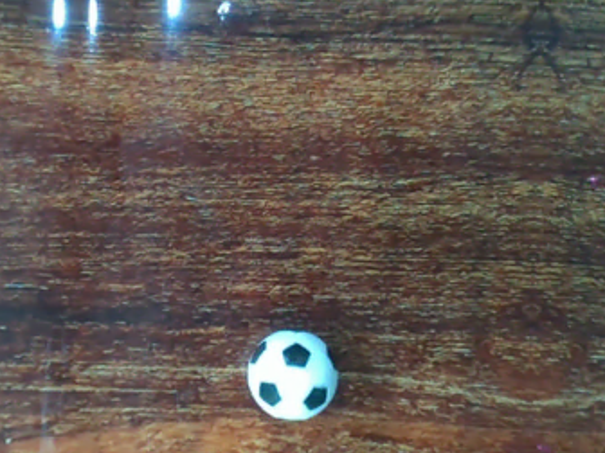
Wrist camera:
the soccer ball width, estimated	35 mm
the soccer ball camera depth	308 mm
